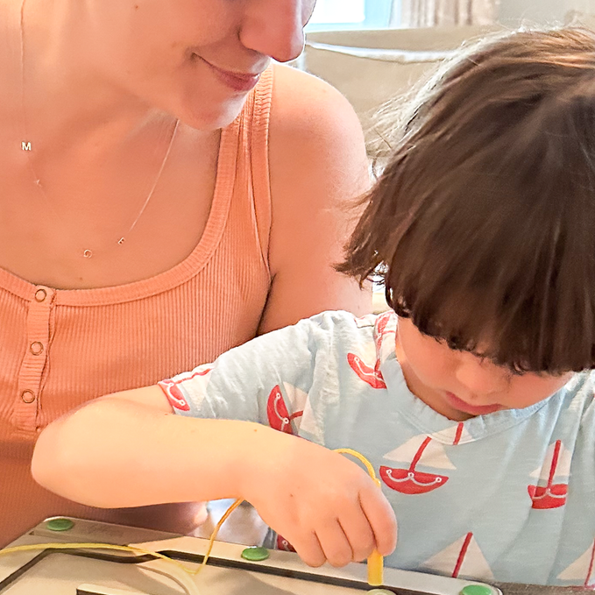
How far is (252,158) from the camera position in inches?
43.3

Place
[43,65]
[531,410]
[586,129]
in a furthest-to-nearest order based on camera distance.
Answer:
[43,65] > [531,410] > [586,129]

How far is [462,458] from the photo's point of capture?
923mm

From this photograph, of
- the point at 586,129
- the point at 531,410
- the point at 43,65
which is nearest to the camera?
the point at 586,129

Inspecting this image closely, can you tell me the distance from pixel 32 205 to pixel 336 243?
278mm

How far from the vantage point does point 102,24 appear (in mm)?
970

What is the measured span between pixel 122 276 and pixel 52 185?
106 millimetres

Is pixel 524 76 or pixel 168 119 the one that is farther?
pixel 168 119

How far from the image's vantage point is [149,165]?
3.63 feet

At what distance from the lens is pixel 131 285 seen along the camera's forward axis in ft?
3.43

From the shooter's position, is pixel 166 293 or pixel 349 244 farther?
pixel 166 293

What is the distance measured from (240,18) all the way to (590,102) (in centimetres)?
28

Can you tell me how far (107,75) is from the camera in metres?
1.05

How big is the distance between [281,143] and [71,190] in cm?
20

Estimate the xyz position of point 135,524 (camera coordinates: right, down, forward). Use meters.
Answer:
(-0.14, 0.20, 1.02)

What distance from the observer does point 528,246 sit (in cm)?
73

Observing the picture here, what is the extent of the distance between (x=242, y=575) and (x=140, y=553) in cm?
7

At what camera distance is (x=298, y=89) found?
3.73ft

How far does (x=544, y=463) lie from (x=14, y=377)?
449mm

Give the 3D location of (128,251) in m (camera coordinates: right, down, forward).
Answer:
(-0.15, -0.04, 1.07)

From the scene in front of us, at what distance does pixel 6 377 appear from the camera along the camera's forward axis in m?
1.01

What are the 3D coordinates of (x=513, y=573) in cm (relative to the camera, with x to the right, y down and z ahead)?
(17, 22, 93)

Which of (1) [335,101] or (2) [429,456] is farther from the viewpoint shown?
(1) [335,101]
